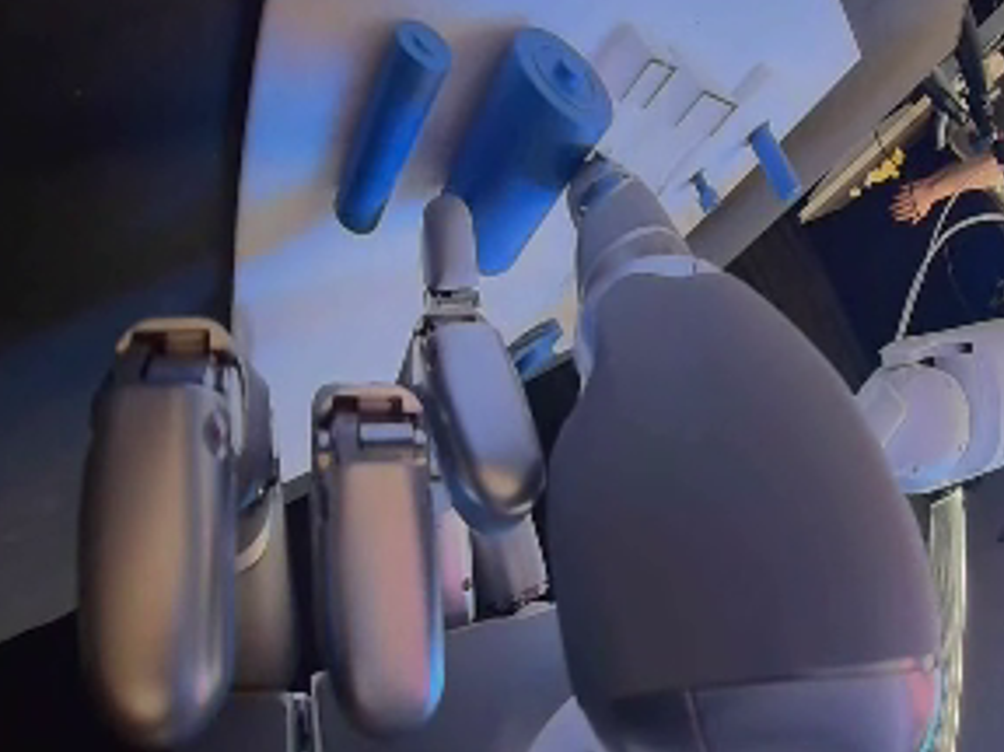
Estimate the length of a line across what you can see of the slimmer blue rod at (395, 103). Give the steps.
Real span ≈ 4.8 cm
Edges: (342, 222), (430, 28)
Span in pixels = √((430 − 342)² + (222 − 28)²) = 213 px
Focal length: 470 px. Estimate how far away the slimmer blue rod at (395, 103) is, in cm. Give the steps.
Distance from the camera = focal length × real span / span in pixels = 470 × 4.8 / 213 = 10.6 cm
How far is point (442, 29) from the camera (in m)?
0.104
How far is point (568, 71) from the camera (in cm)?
11.9
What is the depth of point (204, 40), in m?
0.072
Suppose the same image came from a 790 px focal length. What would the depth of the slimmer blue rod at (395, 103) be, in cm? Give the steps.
Distance from the camera = focal length × real span / span in pixels = 790 × 4.8 / 213 = 17.8 cm
